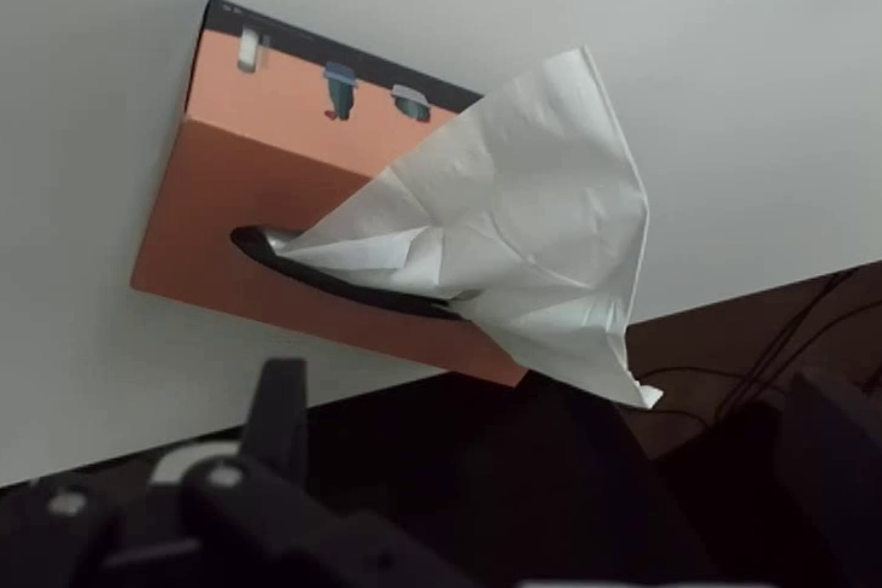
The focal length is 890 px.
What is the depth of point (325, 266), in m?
0.435
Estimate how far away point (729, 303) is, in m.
1.709
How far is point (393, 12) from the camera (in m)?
0.496
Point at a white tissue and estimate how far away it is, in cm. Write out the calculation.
Pixel: (541, 220)
Edge pixels: (423, 140), (602, 398)
Apparent size = sqrt((602 - 423)^2 + (398 - 140)^2) = 314 px
Actual size: about 14.7 cm
Distance = focal length * actual size / apparent size = 890 * 14.7 / 314 = 41.7 cm
